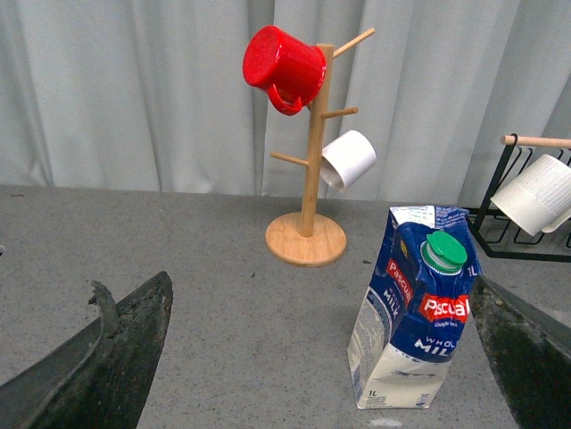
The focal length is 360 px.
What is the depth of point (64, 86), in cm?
57.6
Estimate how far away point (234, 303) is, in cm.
46.3
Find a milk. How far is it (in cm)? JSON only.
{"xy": [416, 321], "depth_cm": 26.6}
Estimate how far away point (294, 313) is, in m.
0.46
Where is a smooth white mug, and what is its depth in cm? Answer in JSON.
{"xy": [350, 159], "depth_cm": 49.6}
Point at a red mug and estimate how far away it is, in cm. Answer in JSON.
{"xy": [283, 65], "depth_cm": 37.1}
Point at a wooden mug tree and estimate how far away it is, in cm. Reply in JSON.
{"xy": [307, 179], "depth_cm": 51.4}
